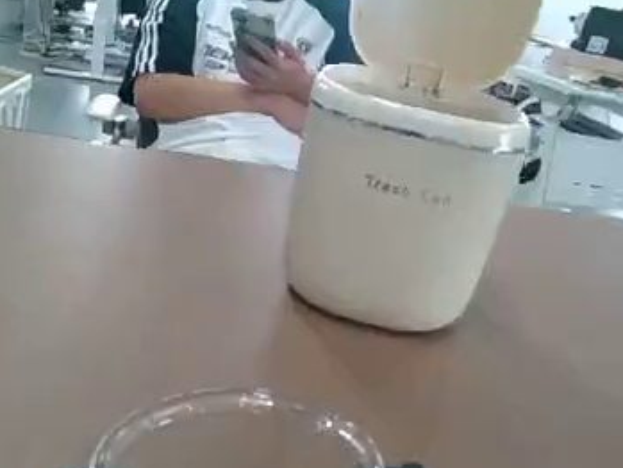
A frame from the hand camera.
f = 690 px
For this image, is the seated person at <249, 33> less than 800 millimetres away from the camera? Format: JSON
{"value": false}

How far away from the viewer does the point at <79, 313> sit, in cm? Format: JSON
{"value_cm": 37}

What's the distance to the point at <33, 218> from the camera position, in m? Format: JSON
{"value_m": 0.48}

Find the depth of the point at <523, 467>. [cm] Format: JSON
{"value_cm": 32}

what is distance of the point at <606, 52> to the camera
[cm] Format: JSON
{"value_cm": 243}

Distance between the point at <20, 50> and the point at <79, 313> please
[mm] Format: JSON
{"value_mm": 4991}

